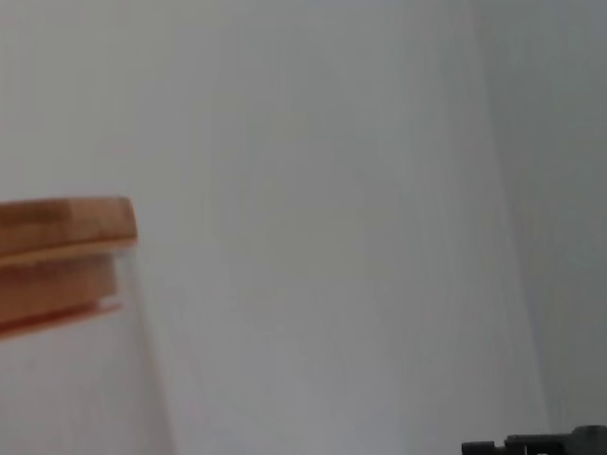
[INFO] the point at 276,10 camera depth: 27.2 inches.
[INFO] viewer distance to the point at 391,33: 34.6 inches.
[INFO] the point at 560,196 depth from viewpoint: 40.6 inches.
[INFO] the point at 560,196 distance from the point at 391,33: 12.5 inches.
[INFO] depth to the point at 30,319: 8.5 inches.
